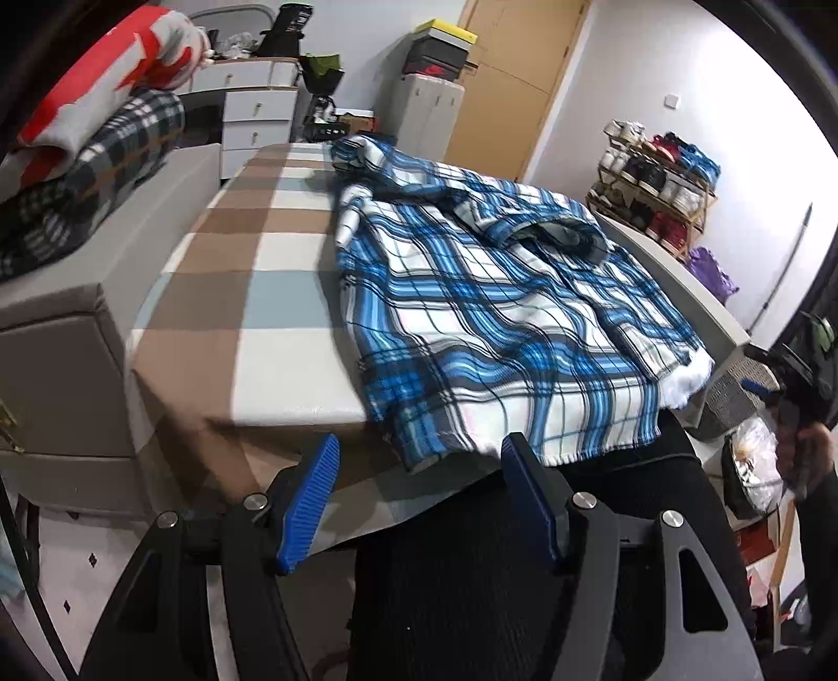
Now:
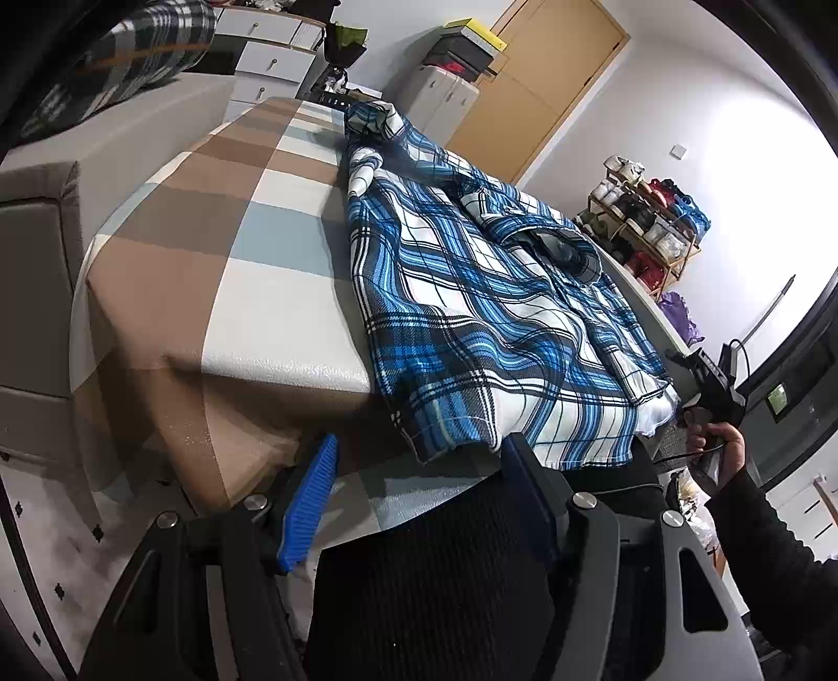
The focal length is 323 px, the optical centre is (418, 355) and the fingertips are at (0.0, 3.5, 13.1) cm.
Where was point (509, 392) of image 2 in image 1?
[483, 403]
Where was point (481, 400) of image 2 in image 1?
[448, 417]
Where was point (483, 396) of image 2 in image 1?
[451, 413]
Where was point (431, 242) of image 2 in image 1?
[423, 267]
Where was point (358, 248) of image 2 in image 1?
[346, 297]
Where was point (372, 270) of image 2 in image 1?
[360, 315]
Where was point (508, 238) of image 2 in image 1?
[507, 239]
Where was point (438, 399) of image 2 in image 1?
[413, 422]
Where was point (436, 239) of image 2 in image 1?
[428, 262]
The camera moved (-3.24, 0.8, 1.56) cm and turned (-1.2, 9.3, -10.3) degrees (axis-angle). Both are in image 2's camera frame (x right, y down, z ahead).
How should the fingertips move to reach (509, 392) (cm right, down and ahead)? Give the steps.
Same point in image 1: (483, 403)
Lens distortion: small
Without the rotation = (483, 403) rotated by (1.2, -9.3, 10.3) degrees = (421, 401)
Parallax in x = 421 - 509 = -88 px
Pixels from centre = 421 - 418 = 3 px
Depth = (focal length · move right - pixels from centre · move ahead) / parallax = (323 · (-3.24) - 3 · 1.56) / (-88) = (-1046.52 - 4.68) / (-88) = -1051.2 / (-88) = 11.9 cm
Right of the camera ≈ 3.5 cm
Down from the camera ≈ 1.4 cm
From the fingertips = (right, down, depth) - fingertips = (3.5, 1.4, 11.9) - (0.0, 3.5, 13.1) = (3.5, -2.1, -1.2) cm
Between the fingers? no
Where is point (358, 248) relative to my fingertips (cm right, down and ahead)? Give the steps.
Same point in image 1: (346, 297)
Lens distortion: small
Without the rotation = (346, 297) rotated by (1.2, -9.3, 10.3) degrees = (301, 270)
Parallax in x = 301 - 358 = -57 px
Pixels from centre = 301 - 418 = -117 px
Depth = (focal length · move right - pixels from centre · move ahead) / parallax = (323 · (-3.24) - (-117) · 1.56) / (-57) = (-1046.52 - (-182.52)) / (-57) = -864 / (-57) = 15.2 cm
Right of the camera ≈ -3.0 cm
Down from the camera ≈ -5.3 cm
From the fingertips = (right, down, depth) - fingertips = (-3.0, -5.3, 15.2) - (0.0, 3.5, 13.1) = (-3.0, -8.8, 2.1) cm
Between the fingers? no
